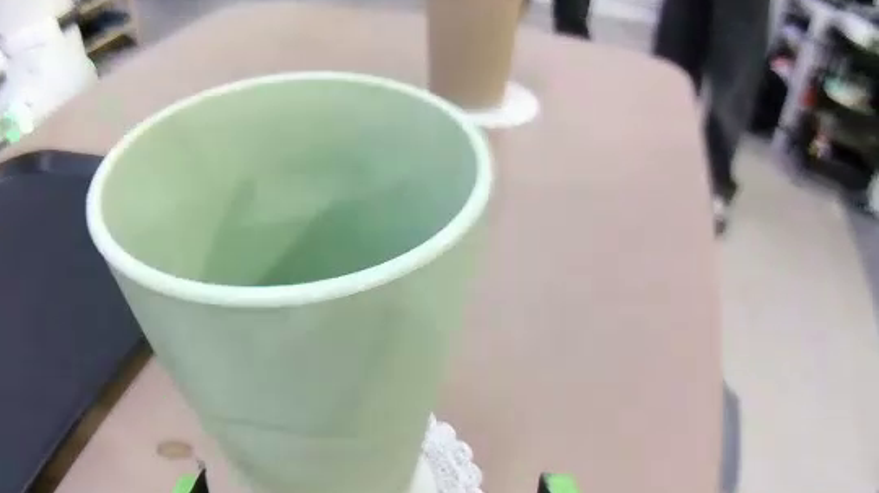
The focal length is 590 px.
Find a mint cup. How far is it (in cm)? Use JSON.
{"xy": [293, 305], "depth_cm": 9.6}
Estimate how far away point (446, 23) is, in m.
0.408
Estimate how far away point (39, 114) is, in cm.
66.3
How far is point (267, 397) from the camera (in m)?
0.119
